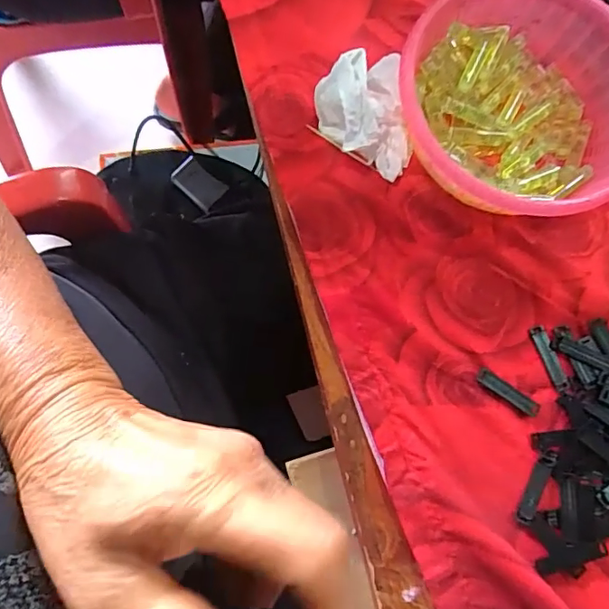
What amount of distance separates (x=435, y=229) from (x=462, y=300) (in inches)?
2.09

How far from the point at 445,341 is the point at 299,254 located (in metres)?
0.12

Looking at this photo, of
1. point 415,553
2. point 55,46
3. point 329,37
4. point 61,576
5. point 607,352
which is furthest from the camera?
point 55,46

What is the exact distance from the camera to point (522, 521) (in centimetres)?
32.8

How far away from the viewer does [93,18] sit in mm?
554

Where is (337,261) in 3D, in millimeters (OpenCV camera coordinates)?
(22, -29, 355)

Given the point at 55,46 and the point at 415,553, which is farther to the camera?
the point at 55,46

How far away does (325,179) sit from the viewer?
14.39 inches

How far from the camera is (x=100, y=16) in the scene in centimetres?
55.6

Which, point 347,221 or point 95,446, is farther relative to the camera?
point 347,221

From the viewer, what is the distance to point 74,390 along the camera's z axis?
198mm

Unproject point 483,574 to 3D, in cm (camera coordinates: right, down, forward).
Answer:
(11.1, 16.8, 31.8)

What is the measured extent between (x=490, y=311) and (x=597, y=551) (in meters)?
0.16

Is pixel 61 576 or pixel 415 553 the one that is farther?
pixel 415 553

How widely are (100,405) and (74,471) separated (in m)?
0.03

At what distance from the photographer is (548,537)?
1.082 ft

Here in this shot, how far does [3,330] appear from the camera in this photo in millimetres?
199

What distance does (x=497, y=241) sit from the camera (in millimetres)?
372

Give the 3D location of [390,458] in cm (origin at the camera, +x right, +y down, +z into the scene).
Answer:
(5.5, 9.9, 32.6)

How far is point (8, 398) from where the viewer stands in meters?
0.19

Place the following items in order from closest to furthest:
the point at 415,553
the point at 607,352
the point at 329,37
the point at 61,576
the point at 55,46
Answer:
the point at 61,576 → the point at 415,553 → the point at 607,352 → the point at 329,37 → the point at 55,46

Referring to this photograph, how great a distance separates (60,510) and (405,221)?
11.04 inches

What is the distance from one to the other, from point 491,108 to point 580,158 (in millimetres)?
77
